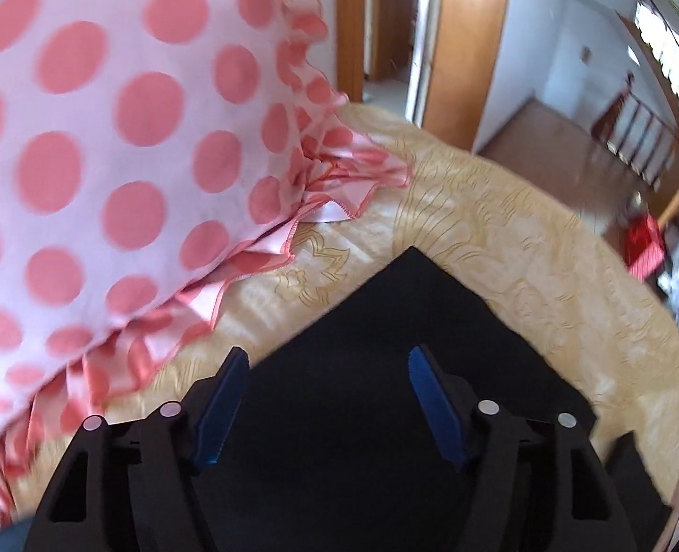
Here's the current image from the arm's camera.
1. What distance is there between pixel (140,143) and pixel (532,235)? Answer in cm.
Roughly 24.1 cm.
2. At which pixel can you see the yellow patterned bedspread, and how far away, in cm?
(518,233), 18.2 cm
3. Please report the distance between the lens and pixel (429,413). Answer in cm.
Roughly 9.0 cm.
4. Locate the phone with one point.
I'd need a view that shows the phone, and this one doesn't.
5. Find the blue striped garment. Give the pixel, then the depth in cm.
I don't see a blue striped garment.
